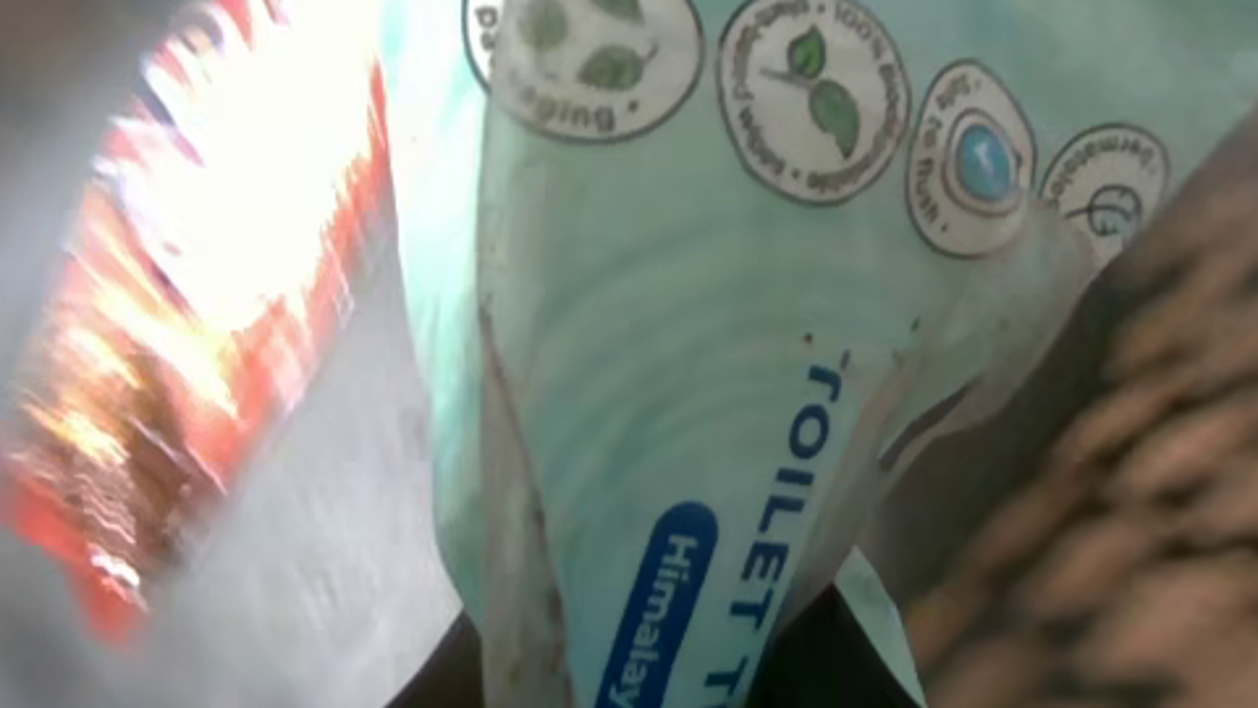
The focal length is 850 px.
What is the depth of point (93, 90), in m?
0.192
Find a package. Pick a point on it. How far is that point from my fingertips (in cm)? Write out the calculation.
Where the fingertips would meet: pixel (623, 565), depth ≈ 9.5 cm
Package: pixel (200, 300), depth ≈ 19.9 cm
Ahead = object depth - fingertip depth = 19.9 - 9.5 = 10.4 cm
Right of the fingertips ≈ -10.1 cm
Down from the fingertips ≈ -2.5 cm
Straight-line distance = √(ahead² + right² + down²) = √(10.4² + (-10.1)² + (-2.5)²) = 14.7 cm
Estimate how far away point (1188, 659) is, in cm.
14.8
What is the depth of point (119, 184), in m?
0.196
